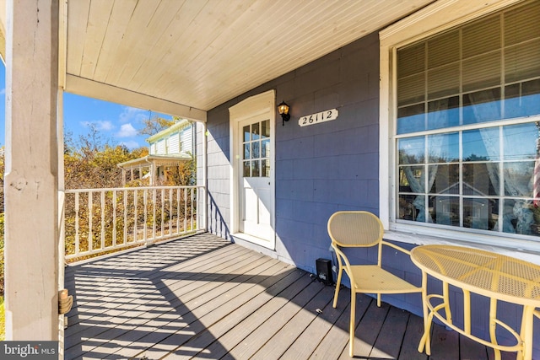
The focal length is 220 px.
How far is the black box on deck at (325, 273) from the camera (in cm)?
233.8
